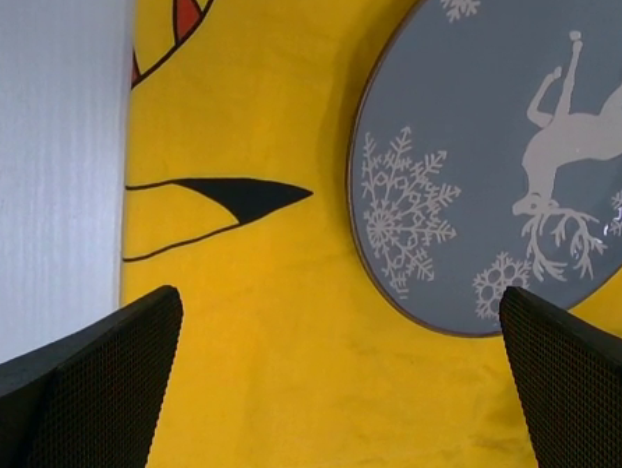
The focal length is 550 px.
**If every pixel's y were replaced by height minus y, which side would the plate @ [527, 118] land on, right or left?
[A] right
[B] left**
[A]

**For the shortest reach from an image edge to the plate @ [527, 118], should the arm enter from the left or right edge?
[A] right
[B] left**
[A]

